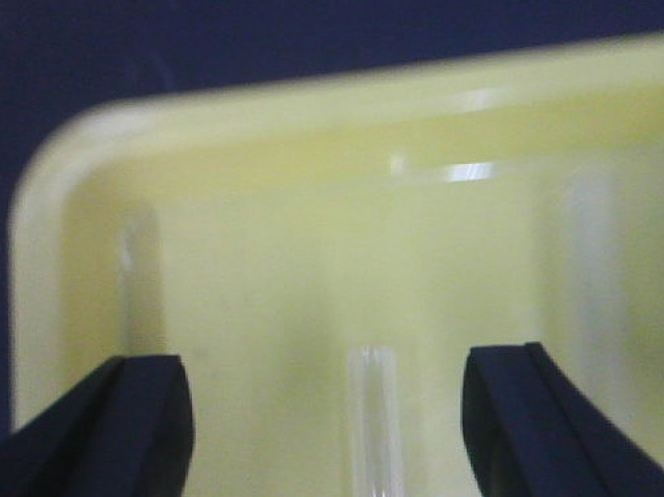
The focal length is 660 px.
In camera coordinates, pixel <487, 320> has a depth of 0.232 m.
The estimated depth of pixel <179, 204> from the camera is 0.236 m.
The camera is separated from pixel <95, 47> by 0.257 m.
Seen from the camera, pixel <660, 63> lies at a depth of 0.222 m.
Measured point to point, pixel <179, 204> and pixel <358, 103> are 0.074 m apart.
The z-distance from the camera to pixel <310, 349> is 0.229 m.
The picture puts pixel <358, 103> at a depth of 0.217 m.
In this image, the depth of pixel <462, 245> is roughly 0.238 m.
